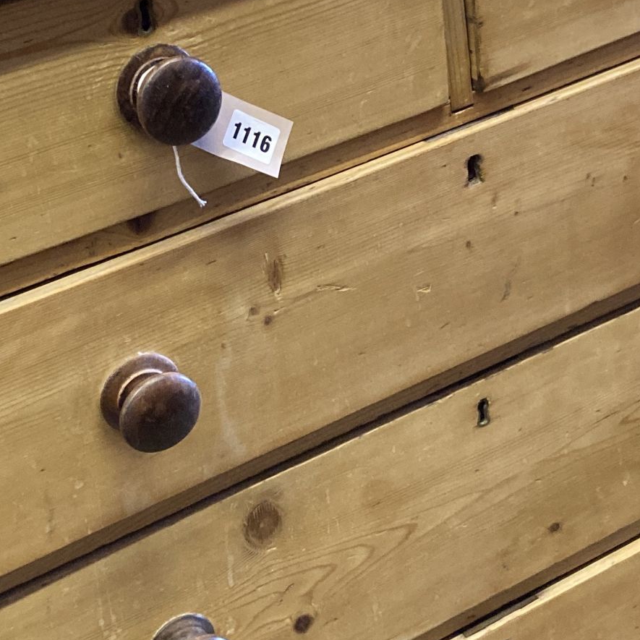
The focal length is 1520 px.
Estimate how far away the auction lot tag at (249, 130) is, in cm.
90.0
